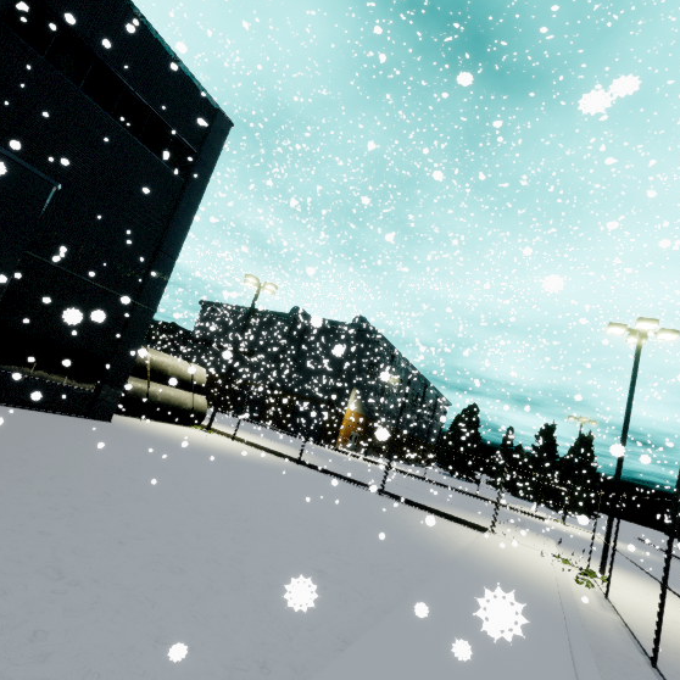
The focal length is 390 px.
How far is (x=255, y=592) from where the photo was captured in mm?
5328

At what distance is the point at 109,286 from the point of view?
1618cm

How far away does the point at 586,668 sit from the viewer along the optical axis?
5354 millimetres

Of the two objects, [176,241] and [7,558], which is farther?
[176,241]

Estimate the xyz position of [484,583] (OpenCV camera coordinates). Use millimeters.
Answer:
(3251, 5471, 8348)

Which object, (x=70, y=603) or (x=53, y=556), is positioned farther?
(x=53, y=556)

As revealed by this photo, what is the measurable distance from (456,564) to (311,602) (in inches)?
351

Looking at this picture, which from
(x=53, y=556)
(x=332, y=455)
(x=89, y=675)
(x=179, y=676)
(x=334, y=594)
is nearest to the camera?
(x=89, y=675)

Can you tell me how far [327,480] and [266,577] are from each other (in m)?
12.6

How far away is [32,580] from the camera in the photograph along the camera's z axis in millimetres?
4235

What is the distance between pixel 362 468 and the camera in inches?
1257

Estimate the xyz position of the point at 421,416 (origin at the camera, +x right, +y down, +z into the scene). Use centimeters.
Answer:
(1582, 1492, 7414)

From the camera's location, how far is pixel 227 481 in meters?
11.8

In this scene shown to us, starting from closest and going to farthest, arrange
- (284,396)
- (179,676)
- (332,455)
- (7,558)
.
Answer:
1. (179,676)
2. (7,558)
3. (332,455)
4. (284,396)

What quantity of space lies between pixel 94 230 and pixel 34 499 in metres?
12.0

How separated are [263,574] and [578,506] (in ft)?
203

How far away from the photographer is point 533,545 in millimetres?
15800

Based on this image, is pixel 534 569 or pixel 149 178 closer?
pixel 534 569

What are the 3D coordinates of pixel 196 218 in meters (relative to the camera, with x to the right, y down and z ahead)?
(-3.39, -2.86, 9.64)

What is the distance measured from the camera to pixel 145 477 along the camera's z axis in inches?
383

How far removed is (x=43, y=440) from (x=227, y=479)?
4.89 metres

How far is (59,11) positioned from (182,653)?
1873cm

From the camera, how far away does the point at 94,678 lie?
3.13 meters
